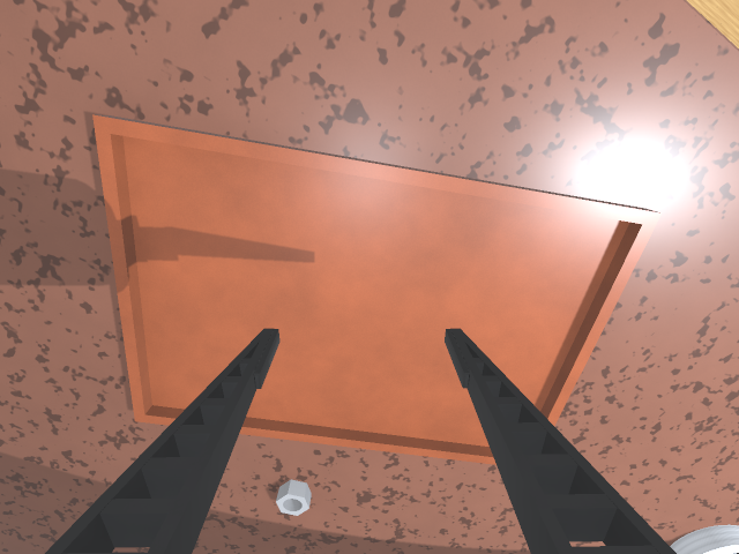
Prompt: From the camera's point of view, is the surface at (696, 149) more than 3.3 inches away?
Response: yes

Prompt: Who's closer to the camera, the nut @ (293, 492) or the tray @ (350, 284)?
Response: the tray

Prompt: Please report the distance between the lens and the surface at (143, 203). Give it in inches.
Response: about 8.2 inches

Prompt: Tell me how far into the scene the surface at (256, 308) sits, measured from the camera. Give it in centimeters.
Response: about 23.7 centimeters

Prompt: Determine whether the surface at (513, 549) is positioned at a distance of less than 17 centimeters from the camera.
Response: no

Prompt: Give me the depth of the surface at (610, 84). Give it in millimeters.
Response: about 186 millimeters

